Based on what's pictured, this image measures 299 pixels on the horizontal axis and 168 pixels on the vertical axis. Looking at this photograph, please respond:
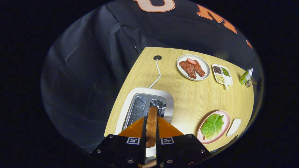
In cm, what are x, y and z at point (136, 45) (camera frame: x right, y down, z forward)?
(-17.2, -54.3, 73.3)

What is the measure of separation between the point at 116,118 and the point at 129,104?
0.225 metres

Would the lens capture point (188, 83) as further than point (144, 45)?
No

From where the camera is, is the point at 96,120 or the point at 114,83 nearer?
the point at 96,120

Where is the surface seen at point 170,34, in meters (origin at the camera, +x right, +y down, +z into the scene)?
(0.162, -0.516, 0.481)

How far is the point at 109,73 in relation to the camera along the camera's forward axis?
714mm

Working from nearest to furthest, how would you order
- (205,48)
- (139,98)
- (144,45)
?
(139,98) < (205,48) < (144,45)

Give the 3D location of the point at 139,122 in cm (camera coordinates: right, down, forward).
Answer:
(-2.1, 6.9, 11.7)

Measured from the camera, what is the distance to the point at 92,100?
0.539 m

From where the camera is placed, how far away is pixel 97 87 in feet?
1.971

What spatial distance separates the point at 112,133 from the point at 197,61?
66.0 cm

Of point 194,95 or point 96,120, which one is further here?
point 96,120

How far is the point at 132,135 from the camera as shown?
76mm

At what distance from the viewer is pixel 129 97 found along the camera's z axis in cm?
18.8

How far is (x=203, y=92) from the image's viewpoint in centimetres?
31.3

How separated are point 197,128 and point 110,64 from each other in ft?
3.037

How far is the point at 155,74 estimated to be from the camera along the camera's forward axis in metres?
0.416

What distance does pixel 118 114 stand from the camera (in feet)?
1.075

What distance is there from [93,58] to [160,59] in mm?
576

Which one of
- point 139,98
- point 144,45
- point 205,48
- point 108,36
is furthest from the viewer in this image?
point 144,45

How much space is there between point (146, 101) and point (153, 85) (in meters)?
0.211

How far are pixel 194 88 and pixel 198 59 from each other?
0.781 feet

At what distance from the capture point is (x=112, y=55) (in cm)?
65.9
